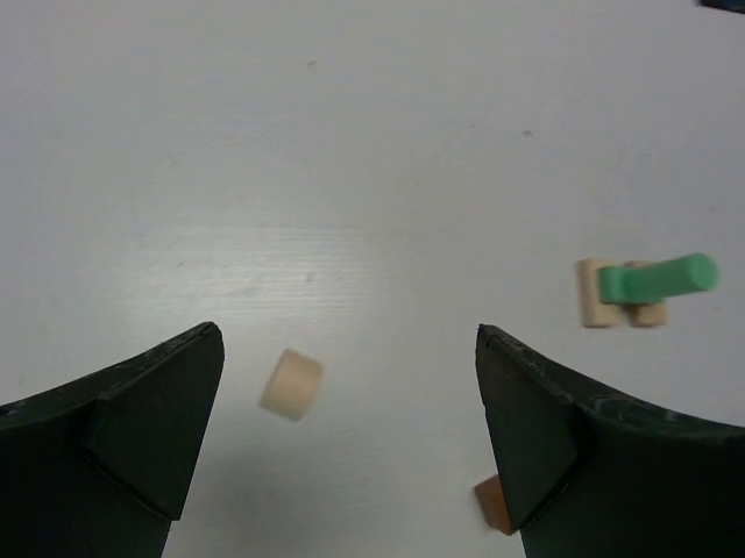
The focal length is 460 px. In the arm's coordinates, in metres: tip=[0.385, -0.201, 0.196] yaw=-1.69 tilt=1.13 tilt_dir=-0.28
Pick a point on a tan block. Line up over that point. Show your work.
Tan block: at (598, 314)
Going straight down, the gripper lands at: (271, 361)
Offset right in the image ≈ 0.279 m
Offset up in the image ≈ 0.044 m
Image right, in the arm's axes = (cos(yaw), sin(yaw)) = (cos(-1.69), sin(-1.69)) = (-0.119, -0.993)
Image up, in the arm's axes = (-sin(yaw), cos(yaw)) = (0.993, -0.119)
Move = offset right * image right + offset up * image up = 0.279 * (-0.119, -0.993) + 0.044 * (0.993, -0.119) = (0.010, -0.282) m
Target = tip + move = (0.385, -0.201) + (0.010, -0.282) = (0.395, -0.483) m
Distance to move = sqrt(0.010^2 + (-0.282)^2) = 0.282 m
Already lined up (within 0.02 m)? 0.282 >= 0.02, so no
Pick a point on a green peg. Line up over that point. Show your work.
Green peg: at (650, 284)
Going straight down, the gripper lands at: (271, 361)
Offset right in the image ≈ 0.293 m
Offset up in the image ≈ 0.063 m
Image right, in the arm's axes = (cos(yaw), sin(yaw)) = (cos(-1.69), sin(-1.69)) = (-0.119, -0.993)
Image up, in the arm's axes = (-sin(yaw), cos(yaw)) = (0.993, -0.119)
Move = offset right * image right + offset up * image up = 0.293 * (-0.119, -0.993) + 0.063 * (0.993, -0.119) = (0.028, -0.298) m
Target = tip + move = (0.385, -0.201) + (0.028, -0.298) = (0.413, -0.499) m
Distance to move = sqrt(0.028^2 + (-0.298)^2) = 0.299 m
Already lined up (within 0.02 m)? 0.299 >= 0.02, so no
